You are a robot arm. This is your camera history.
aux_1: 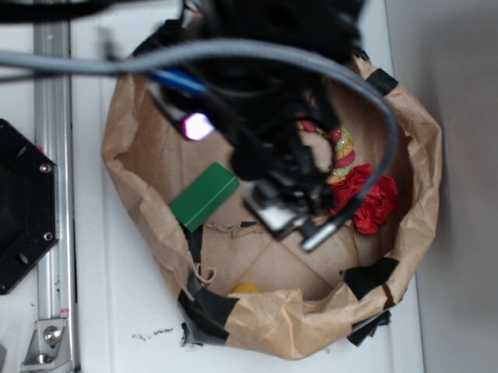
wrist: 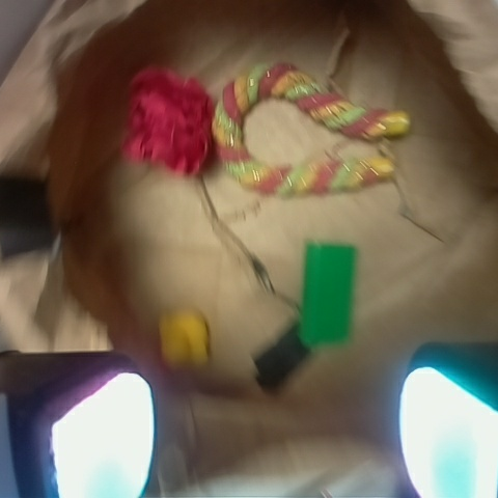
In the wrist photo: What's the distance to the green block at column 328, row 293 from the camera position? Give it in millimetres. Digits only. 210
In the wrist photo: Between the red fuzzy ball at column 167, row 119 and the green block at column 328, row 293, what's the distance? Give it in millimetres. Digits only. 133
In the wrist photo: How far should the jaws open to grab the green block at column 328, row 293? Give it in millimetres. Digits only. 31
